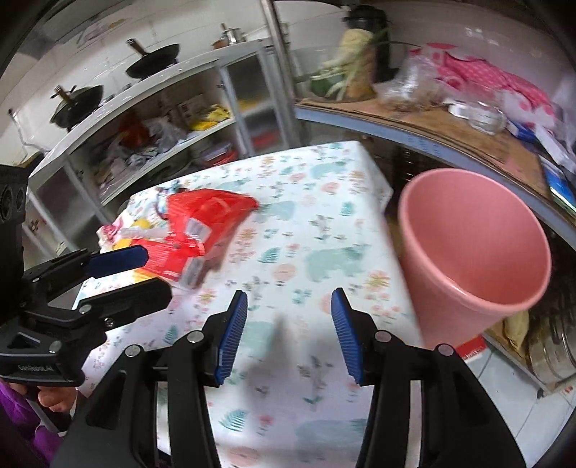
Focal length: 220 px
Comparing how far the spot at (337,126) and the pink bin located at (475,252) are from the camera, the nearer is the pink bin located at (475,252).
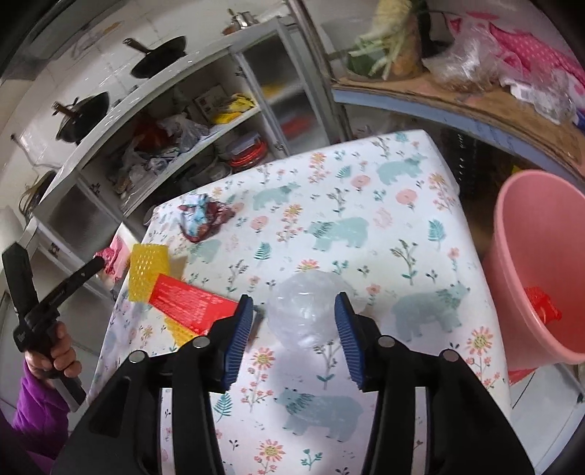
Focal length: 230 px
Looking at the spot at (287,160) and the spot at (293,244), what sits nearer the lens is the spot at (293,244).
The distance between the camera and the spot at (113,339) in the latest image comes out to 253 millimeters.
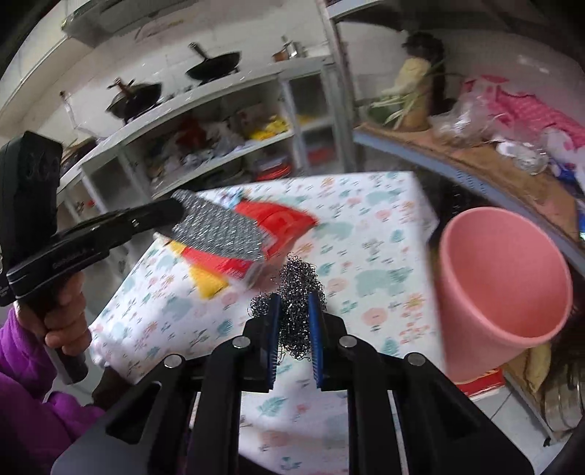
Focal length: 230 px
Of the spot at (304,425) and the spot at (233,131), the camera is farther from the spot at (233,131).
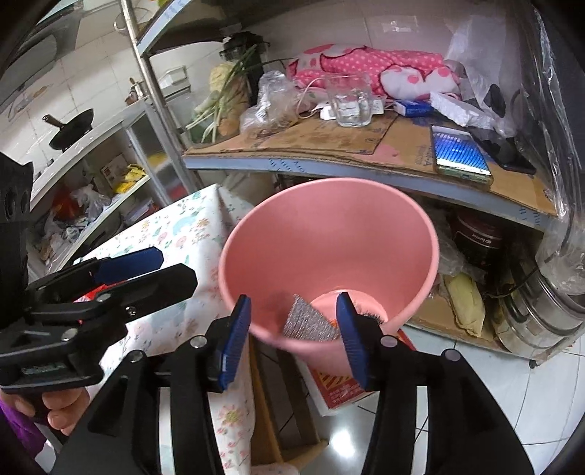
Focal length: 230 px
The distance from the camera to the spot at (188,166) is 587 millimeters.
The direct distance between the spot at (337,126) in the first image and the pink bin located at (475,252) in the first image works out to 409 millimeters.
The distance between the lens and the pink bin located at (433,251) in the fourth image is 171 millimeters.
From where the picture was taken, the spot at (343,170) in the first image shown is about 310 millimeters away.
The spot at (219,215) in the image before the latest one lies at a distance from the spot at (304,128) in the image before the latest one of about 980 millimeters.
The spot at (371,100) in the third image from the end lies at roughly 389 millimeters from the camera.
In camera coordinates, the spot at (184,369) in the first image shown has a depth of 58 millimeters.
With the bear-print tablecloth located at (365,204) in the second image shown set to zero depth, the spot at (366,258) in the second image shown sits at -37 millimeters.
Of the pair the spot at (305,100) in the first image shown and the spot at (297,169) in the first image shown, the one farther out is the spot at (305,100) in the first image shown.
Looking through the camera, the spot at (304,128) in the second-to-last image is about 991 millimeters away.
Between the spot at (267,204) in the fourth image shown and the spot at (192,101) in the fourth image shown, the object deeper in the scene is the spot at (192,101) in the fourth image shown.
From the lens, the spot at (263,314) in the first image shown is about 194 millimeters away.
